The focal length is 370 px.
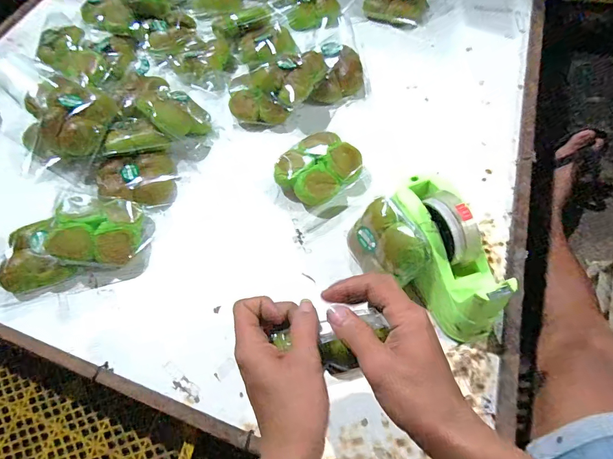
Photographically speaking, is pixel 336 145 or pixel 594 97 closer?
pixel 336 145

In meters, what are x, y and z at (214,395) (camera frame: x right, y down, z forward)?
(-0.117, 0.209, 0.451)

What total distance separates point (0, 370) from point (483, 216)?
95.6 centimetres

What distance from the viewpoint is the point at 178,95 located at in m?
0.629

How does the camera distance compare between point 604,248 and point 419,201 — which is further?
point 604,248

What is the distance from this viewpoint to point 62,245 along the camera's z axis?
1.555 ft

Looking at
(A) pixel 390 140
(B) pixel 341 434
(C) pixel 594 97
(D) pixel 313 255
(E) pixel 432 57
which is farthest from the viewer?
(C) pixel 594 97

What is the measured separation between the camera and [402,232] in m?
0.452

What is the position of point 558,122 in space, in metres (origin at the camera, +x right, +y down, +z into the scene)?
(0.740, -0.318, 1.172)

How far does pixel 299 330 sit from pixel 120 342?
1.031ft

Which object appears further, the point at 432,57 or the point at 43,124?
the point at 432,57

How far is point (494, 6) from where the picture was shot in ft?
2.715

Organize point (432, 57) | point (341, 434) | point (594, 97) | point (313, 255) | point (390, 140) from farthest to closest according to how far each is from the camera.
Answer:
point (594, 97), point (432, 57), point (390, 140), point (313, 255), point (341, 434)

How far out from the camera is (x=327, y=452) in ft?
1.392

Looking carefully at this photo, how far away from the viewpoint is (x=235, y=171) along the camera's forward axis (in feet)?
2.031

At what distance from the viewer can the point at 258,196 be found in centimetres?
59.0

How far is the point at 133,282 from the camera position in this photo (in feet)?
1.704

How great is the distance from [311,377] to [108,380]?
0.323 metres

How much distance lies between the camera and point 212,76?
26.51 inches

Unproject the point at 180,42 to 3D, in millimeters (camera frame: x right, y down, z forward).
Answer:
(-262, -387, 738)

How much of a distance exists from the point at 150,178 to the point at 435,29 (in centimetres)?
64.6

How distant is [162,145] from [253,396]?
1.579ft

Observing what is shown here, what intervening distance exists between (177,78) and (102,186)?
0.272 m
